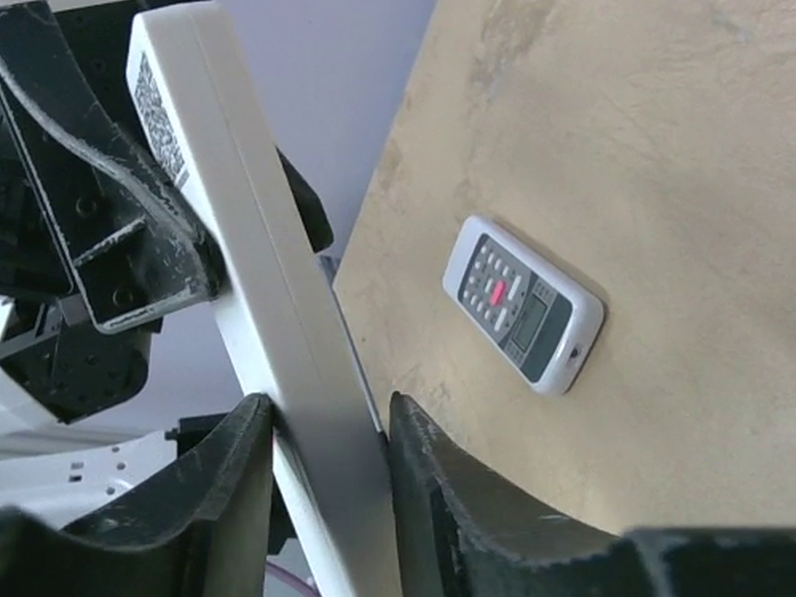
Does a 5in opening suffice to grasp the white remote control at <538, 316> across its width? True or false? True.
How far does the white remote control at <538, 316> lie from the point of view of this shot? 12.2in.
